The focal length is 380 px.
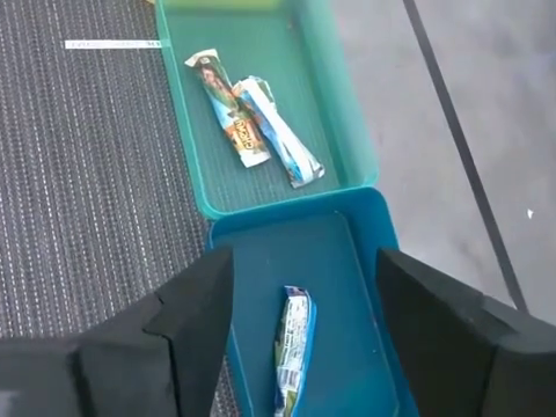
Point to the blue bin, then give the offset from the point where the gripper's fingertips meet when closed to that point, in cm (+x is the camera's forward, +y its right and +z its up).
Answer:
(334, 250), offset (31.2, 5.5, -2.9)

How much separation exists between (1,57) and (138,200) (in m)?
0.186

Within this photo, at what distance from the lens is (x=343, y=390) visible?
1.282 ft

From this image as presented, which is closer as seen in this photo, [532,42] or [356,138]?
[356,138]

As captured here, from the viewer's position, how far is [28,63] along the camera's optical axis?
352 millimetres

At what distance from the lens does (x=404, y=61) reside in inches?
66.90

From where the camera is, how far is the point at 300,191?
42.3 cm

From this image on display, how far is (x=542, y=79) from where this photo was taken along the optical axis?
2.067 meters

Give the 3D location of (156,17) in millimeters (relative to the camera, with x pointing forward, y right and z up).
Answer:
(402, -133, 208)

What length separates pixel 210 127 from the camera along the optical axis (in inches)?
15.85

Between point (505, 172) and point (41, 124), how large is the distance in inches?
76.84

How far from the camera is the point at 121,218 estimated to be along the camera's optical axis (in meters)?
0.352

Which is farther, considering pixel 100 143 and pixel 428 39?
pixel 428 39

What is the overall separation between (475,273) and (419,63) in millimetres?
977

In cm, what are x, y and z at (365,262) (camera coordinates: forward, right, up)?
(42.0, 9.8, -6.0)

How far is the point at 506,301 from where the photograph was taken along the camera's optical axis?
1606mm

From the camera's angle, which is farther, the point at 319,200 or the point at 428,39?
the point at 428,39

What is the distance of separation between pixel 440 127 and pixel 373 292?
1493mm
